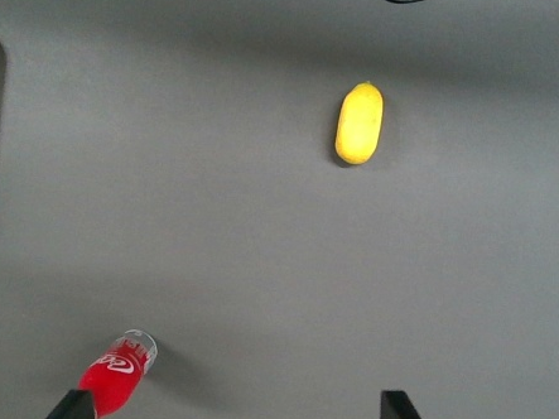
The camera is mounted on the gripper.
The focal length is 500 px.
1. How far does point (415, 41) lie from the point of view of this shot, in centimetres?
55.8 cm
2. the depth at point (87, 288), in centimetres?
57.9 cm
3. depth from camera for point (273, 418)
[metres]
0.601 m
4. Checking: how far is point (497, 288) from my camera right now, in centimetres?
58.9 cm
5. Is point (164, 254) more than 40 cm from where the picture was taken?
yep
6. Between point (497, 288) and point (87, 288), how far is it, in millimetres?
479 mm
